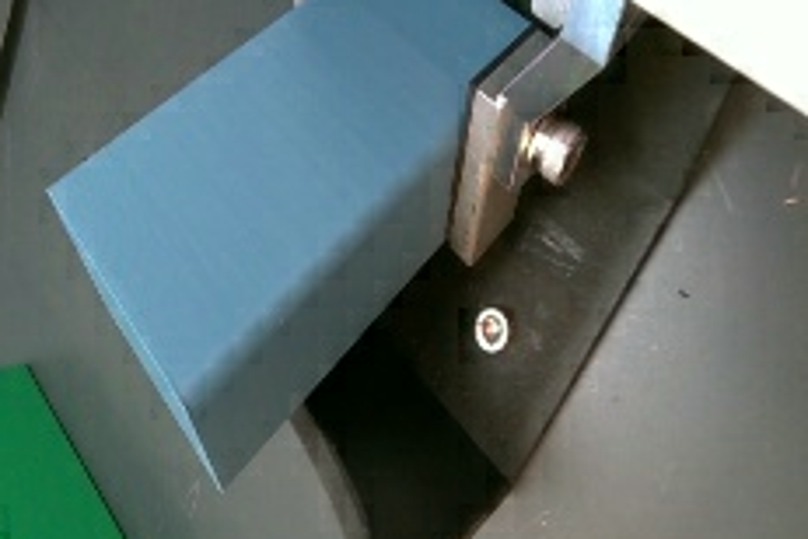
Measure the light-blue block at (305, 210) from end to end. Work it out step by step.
Actual size ≈ 8.3 cm
Endpoints: (131, 340), (466, 92)
Apparent size = √((466 - 131)² + (340 - 92)²) = 417 px
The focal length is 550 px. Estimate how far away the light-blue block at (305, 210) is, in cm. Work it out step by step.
Depth = focal length · actual size / apparent size = 550 · 8.3 / 417 = 10.9 cm
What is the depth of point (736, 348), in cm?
13.0
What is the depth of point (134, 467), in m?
0.259
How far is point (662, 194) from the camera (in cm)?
13.2
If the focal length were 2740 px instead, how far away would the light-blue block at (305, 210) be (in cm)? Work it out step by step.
Depth = focal length · actual size / apparent size = 2740 · 8.3 / 417 = 54.5 cm
